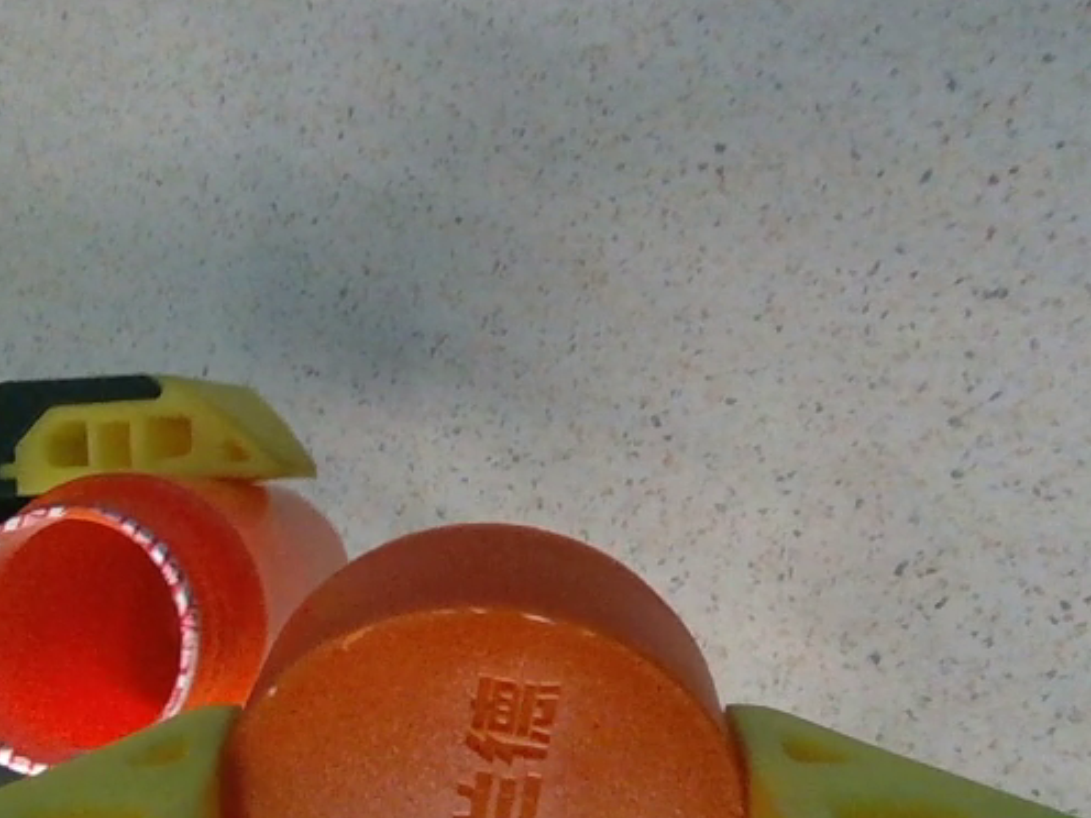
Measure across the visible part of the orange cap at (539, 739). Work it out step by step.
Real size ~ 4.7 cm
Edges: (229, 739), (735, 739)
Size in the image = 735 - 229 = 506 px
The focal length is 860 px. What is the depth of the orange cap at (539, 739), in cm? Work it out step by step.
Depth = focal length * real size / size in the image = 860 * 4.7 / 506 = 8.0 cm
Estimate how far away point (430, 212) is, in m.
0.375
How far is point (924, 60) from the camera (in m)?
0.297
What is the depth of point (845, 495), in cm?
29.9
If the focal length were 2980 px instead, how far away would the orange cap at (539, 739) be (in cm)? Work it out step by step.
Depth = focal length * real size / size in the image = 2980 * 4.7 / 506 = 27.7 cm
